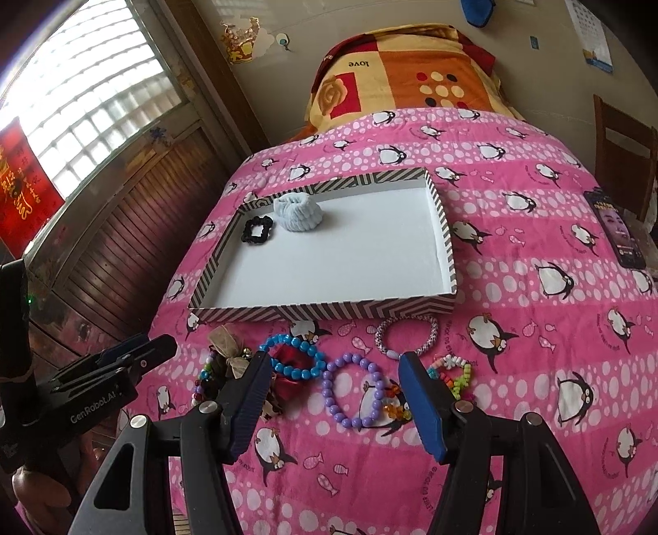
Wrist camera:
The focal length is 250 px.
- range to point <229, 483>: 194 millimeters
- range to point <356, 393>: 220 millimeters
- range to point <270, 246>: 377 millimeters
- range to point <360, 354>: 240 millimeters
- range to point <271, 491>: 181 millimeters
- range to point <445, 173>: 355 millimeters
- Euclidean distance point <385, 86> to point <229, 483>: 794 millimeters
